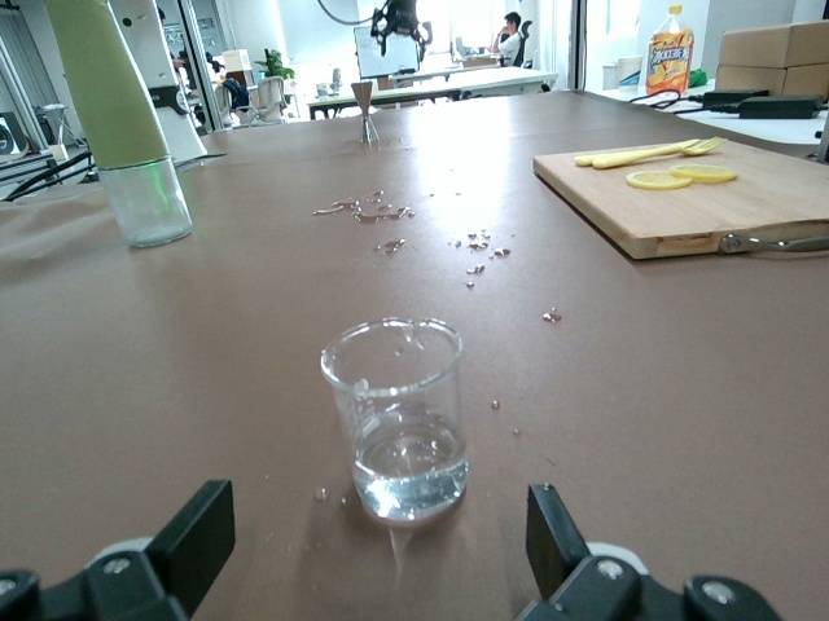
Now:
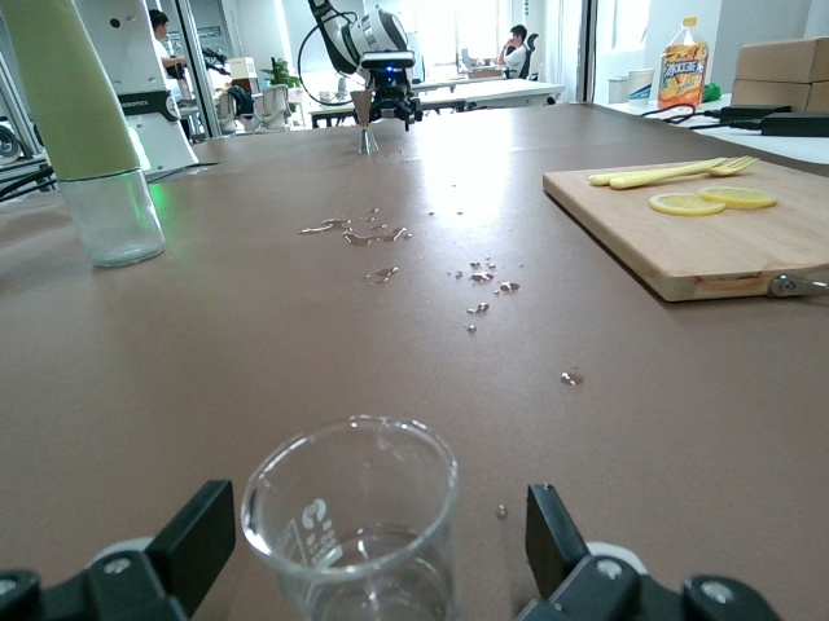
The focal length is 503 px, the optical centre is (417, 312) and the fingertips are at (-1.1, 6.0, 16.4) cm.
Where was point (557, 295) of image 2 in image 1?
[543, 257]
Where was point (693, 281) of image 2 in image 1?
[655, 241]
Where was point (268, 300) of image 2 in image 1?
[292, 269]
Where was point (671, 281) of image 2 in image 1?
[637, 241]
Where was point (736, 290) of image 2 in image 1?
[692, 248]
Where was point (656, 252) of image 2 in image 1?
[626, 220]
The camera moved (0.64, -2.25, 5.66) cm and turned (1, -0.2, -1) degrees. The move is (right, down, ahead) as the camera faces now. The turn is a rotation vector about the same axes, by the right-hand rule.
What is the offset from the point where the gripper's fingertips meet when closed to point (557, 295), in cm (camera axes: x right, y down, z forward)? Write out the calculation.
In image 1: (543, 257)
Lens distortion: small
Without the rotation = (543, 257) rotated by (-1, 0.2, 1) degrees = (546, 268)
Shift in y = 268 − 295 = -27 px
Pixels from centre = 268 − 312 = -44 px
Depth = (focal length × move down − pixels from centre × move ahead) / shift = (503 × (-2.25) − (-44) × 5.66) / (-27) = (-1131.75 − (-249.04)) / (-27) = -882.71 / (-27) = 32.7 cm
Right of the camera = (x − centre x) × depth / focal length = (557 − 417) × 32.7 / 503 = 9.1 cm
Down from the camera = (y − centre y) × depth / focal length = (295 − 312) × 32.7 / 503 = -1.1 cm
From the fingertips = (right, down, depth) − fingertips = (9.1, -1.1, 32.7) − (-1.1, 6.0, 16.4) = (10.2, -7.1, 16.3) cm
Between the fingers? no
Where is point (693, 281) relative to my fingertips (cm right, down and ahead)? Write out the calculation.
In image 1: (655, 241)
Lens distortion: small
Without the rotation = (655, 241) rotated by (-1, 0.2, 1) degrees = (658, 254)
Shift in x = 658 − 693 = -35 px
Pixels from centre = 658 − 417 = 241 px
Depth = (focal length × move right − pixels from centre × move ahead) / shift = (503 × 0.64 − 241 × 5.66) / (-35) = (321.92 − 1364.06) / (-35) = -1042.14 / (-35) = 29.8 cm
Right of the camera = (x − centre x) × depth / focal length = (693 − 417) × 29.8 / 503 = 16.4 cm
Down from the camera = (y − centre y) × depth / focal length = (281 − 312) × 29.8 / 503 = -1.8 cm
From the fingertips = (right, down, depth) − fingertips = (16.4, -1.8, 29.8) − (-1.1, 6.0, 16.4) = (17.5, -7.8, 13.4) cm
Between the fingers? no
